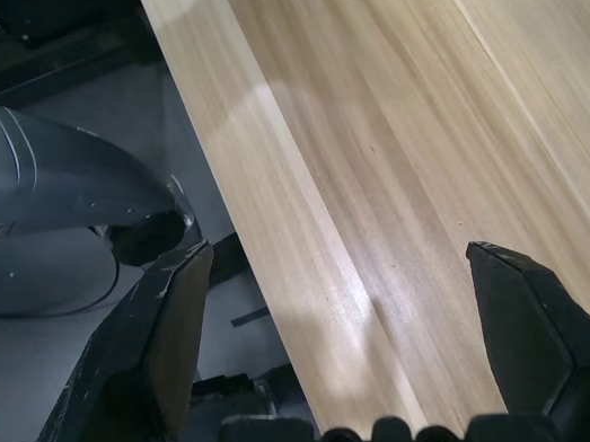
- Looking at this photo, what's the depth of the surface at (49, 44), in cm?
- Approximately 100.3 centimetres.
- What's the camera depth reading for the surface at (375, 47), in cm?
- Depth: 28.5 centimetres.
- Along the viewing direction, how far away is the surface at (332, 204), in cm?
- Estimated at 26.0 centimetres.
- How far from the camera would you say the surface at (355, 102) is, in cm?
- Around 27.6 centimetres.
- So how far away from us is the surface at (200, 432) in this picture, in cm?
- 34.9 centimetres.
- Which is nearest the camera out of the surface at (248, 134) and the surface at (51, 294)?
- Pretty sure it's the surface at (248, 134).
